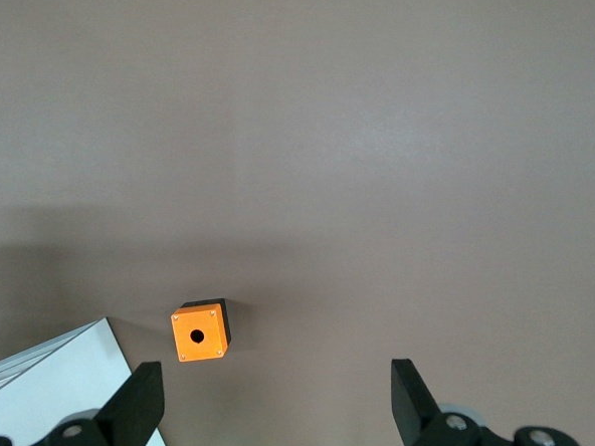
Tell me the distance from the viewpoint to pixel column 62, row 307. Roughly is fine. Tell me briefly.
=> Roughly 678 mm.
How far from the camera would you say pixel column 130, row 239 is? Roughly is fine. Tell me briefly.
=> Roughly 659 mm.
Tell me the distance between pixel column 449, row 166 and pixel column 231, row 122. Roughly is fine. Tell me briefly.
=> They're about 360 mm apart.
what is distance of pixel column 231, row 122 to the camera
Roughly is fine. Tell me briefly.
=> Roughly 631 mm from the viewpoint.
Is it more than 300 mm from the camera to pixel column 172, row 94?
=> yes
I'd like to know the distance between pixel column 172, row 94 and pixel column 130, row 239. Roughly is fine. Tell me briefly.
=> About 251 mm.
Determine the distance from pixel column 337, row 292 to pixel column 425, row 71. Roughly is fine. Tell me briefly.
=> The distance is about 385 mm.
Camera-to-pixel column 425, row 71 range? Roughly is fine. Tell me briefly.
=> I'd estimate 610 mm.
